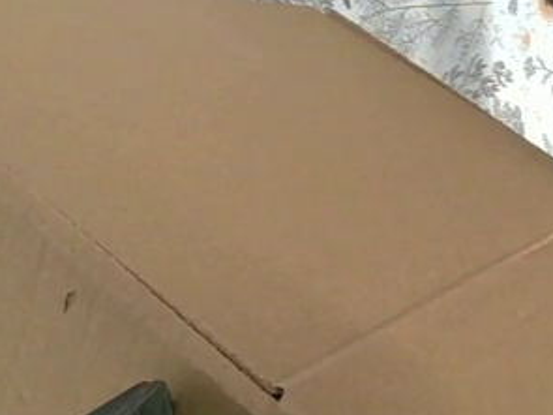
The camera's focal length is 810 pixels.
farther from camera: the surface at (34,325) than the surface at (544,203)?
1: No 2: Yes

1

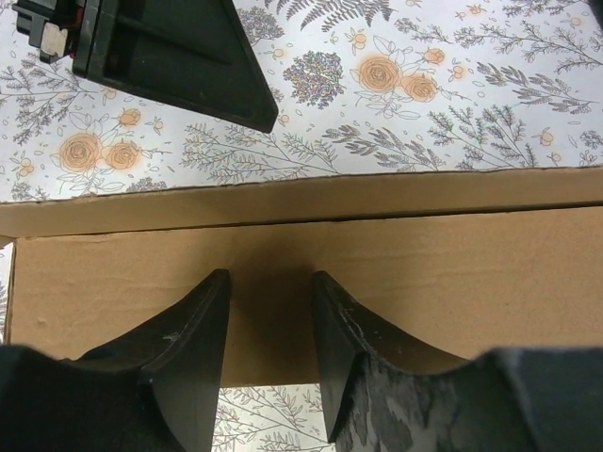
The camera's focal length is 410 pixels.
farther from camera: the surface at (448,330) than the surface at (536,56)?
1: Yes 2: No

2

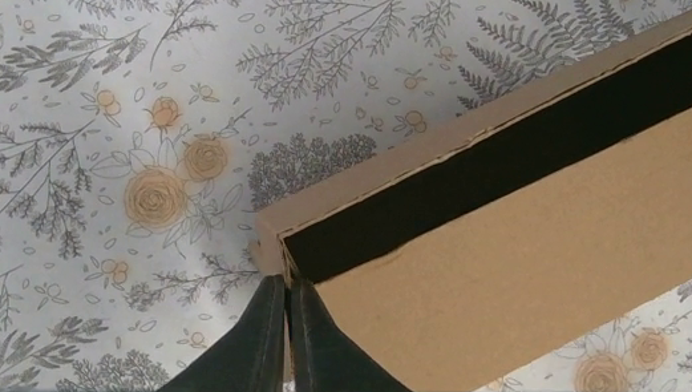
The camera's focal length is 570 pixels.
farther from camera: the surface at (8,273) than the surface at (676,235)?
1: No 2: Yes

2

